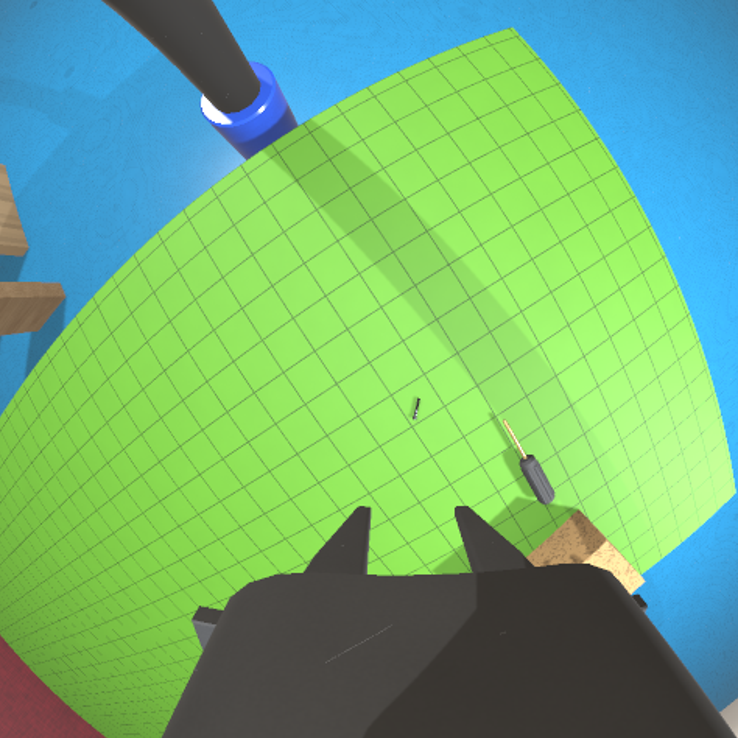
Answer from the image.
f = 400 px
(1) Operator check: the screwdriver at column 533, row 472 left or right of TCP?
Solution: Looks like right.
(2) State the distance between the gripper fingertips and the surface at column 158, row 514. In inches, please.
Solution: About 17.6 inches from the surface at column 158, row 514.
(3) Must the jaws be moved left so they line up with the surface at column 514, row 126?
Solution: No.
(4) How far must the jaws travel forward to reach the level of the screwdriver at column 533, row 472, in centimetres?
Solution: 25.2 centimetres or so.
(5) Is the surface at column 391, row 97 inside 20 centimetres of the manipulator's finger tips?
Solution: No.
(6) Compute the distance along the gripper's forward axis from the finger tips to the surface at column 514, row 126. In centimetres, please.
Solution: It's 27.5 centimetres.
